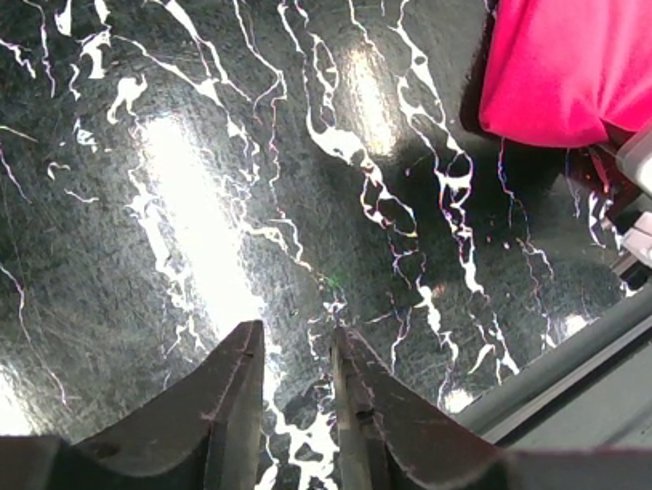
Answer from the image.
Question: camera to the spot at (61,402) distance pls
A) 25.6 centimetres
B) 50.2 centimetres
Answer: A)

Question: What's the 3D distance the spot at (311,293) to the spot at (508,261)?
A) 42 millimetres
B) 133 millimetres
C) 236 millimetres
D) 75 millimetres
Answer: B)

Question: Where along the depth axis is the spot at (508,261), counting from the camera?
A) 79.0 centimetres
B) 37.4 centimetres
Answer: B)

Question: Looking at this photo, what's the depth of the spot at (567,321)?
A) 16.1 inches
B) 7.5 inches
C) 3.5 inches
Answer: A)

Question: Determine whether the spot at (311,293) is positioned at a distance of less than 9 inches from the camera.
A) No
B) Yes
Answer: A)

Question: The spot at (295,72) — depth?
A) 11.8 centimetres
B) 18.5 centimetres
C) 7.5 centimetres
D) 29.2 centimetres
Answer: D)

